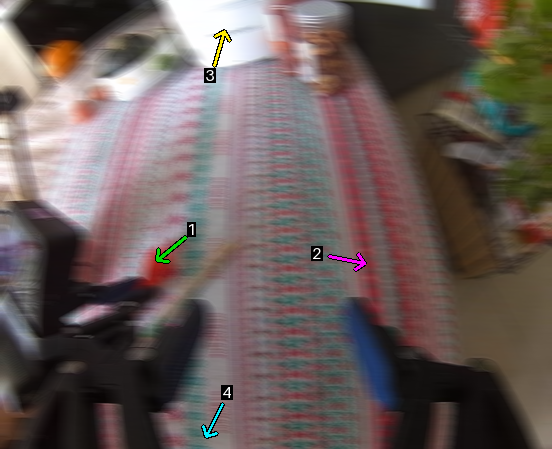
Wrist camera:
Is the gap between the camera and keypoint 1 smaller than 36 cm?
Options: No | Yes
Yes
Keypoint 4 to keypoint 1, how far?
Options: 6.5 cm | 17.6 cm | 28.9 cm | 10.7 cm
17.6 cm
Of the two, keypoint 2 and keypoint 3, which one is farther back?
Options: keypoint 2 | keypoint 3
keypoint 3
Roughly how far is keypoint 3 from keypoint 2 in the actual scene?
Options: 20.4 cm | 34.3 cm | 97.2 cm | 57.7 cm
34.3 cm
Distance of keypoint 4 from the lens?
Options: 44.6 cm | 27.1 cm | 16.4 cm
16.4 cm
